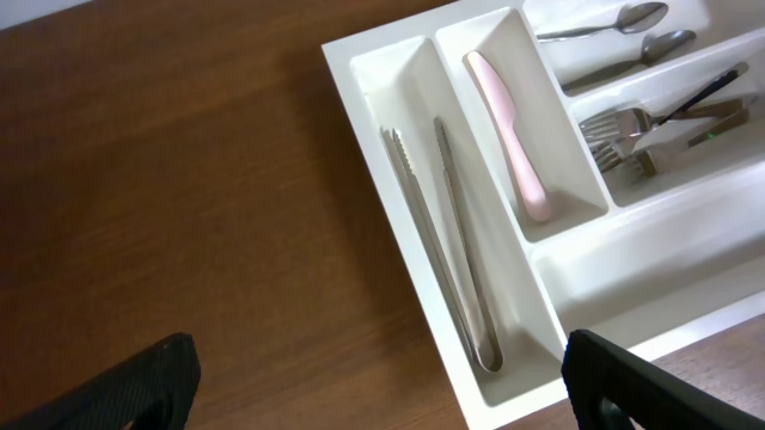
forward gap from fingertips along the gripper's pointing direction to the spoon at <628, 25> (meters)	0.362
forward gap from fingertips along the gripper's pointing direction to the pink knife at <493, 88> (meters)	0.317
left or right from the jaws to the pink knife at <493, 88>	right
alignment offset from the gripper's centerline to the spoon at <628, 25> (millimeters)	246 right and 74 up
